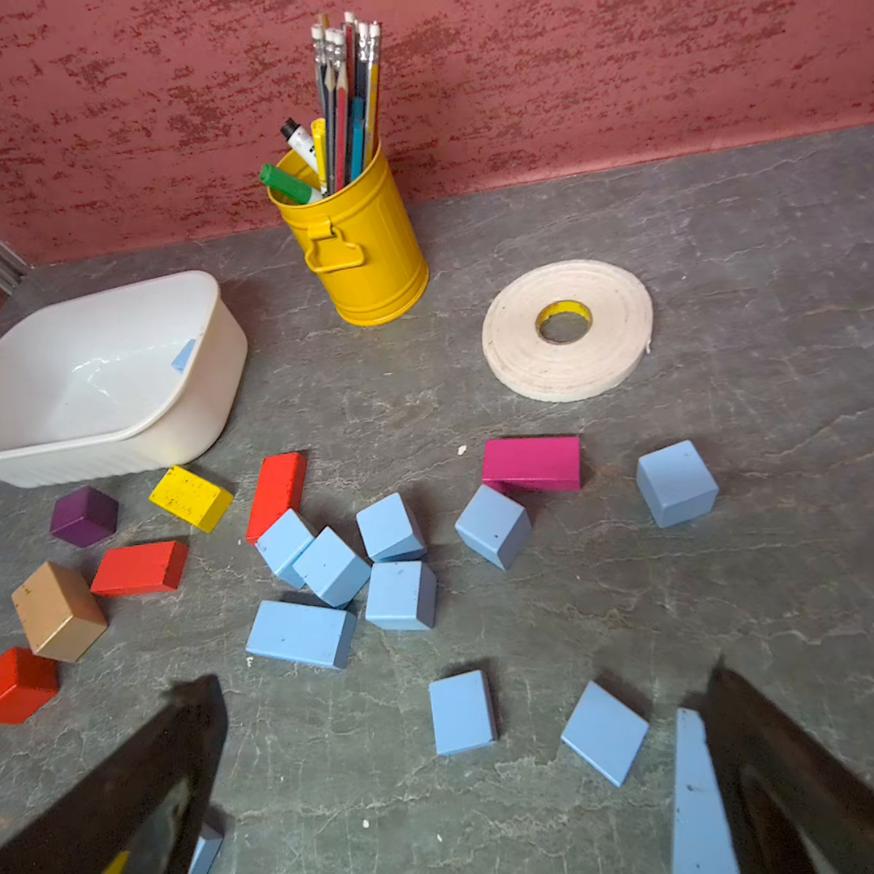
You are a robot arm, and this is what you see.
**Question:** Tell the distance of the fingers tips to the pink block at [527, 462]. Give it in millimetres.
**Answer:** 218 mm

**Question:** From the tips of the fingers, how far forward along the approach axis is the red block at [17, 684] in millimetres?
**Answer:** 141 mm

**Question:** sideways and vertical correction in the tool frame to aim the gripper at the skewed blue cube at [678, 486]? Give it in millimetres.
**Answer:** 115 mm to the right and 54 mm down

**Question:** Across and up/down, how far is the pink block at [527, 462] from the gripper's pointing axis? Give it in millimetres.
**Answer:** 41 mm to the right and 67 mm down

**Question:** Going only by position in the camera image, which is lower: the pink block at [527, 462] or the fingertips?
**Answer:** the fingertips

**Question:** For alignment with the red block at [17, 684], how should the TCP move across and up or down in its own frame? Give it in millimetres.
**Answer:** 274 mm to the left and 180 mm down

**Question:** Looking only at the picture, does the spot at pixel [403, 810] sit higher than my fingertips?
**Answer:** no

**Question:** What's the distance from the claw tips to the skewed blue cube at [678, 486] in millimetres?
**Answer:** 203 mm

